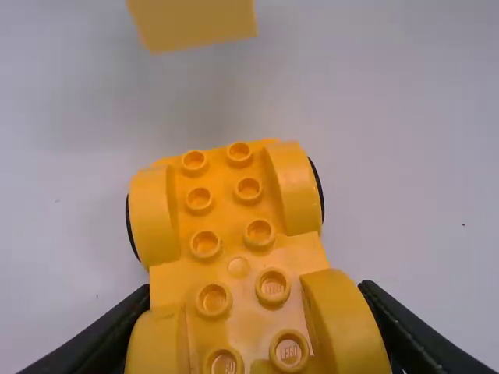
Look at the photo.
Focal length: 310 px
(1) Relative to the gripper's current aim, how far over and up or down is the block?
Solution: Slide 1.7 centimeters to the left and 7.8 centimeters up.
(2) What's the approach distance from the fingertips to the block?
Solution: Roughly 2.5 centimeters ahead of the tips.
